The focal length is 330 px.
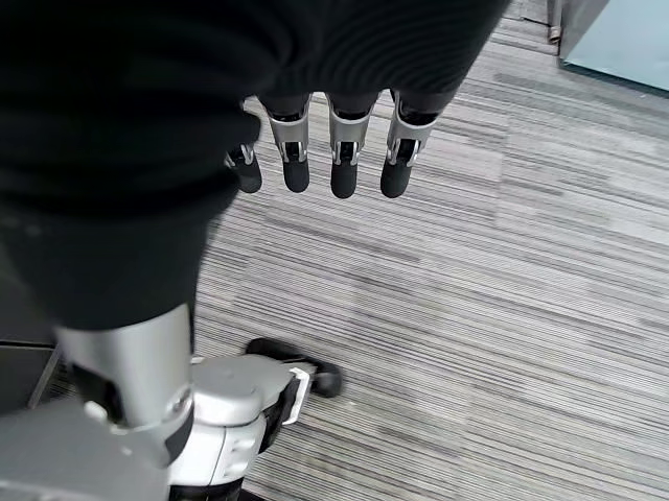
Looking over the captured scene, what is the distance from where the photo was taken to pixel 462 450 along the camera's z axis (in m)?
0.520

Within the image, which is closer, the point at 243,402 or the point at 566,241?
the point at 243,402

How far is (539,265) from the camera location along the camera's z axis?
0.617m

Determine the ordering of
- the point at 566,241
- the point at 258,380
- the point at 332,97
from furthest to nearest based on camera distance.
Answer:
the point at 566,241 → the point at 258,380 → the point at 332,97

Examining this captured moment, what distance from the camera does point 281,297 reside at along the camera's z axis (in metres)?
0.595

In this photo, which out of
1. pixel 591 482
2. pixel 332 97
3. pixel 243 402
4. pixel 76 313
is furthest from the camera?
pixel 591 482

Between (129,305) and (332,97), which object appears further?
(332,97)

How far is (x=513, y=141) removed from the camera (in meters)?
0.703

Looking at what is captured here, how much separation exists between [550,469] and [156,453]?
62.7cm

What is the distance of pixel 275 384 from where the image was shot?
319 millimetres

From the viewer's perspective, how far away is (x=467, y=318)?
1.921 ft

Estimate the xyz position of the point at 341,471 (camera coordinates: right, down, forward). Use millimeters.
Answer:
(33, 320, 508)

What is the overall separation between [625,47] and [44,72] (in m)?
1.028

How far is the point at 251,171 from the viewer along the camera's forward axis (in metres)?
0.167

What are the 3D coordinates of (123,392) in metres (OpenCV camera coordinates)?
(-0.051, 0.033, 0.085)

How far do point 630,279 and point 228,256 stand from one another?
0.757 metres

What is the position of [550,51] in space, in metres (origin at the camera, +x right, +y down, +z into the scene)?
(0.553, -0.514, 0.779)

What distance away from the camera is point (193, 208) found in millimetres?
67

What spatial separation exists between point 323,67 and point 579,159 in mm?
840

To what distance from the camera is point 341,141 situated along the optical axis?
0.546 ft

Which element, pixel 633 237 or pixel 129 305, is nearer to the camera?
pixel 129 305

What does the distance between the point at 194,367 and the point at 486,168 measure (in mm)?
672

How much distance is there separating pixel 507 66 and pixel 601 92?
21.9 cm
